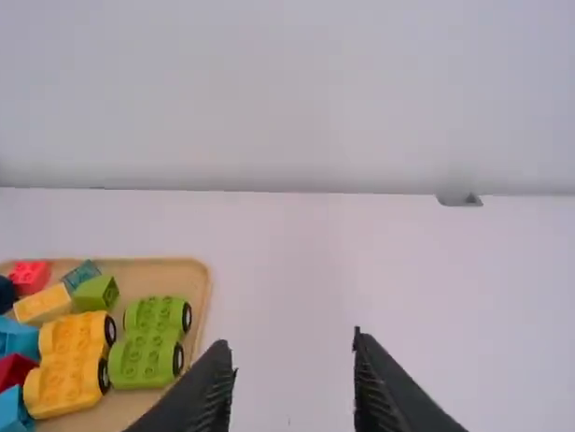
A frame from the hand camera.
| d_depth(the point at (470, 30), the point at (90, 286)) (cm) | 8.0 |
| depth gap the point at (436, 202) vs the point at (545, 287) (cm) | 13.7 |
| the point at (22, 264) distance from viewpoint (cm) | 41.7 |
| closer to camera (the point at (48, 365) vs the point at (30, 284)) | point at (48, 365) |
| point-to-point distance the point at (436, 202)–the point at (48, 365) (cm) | 52.3 |
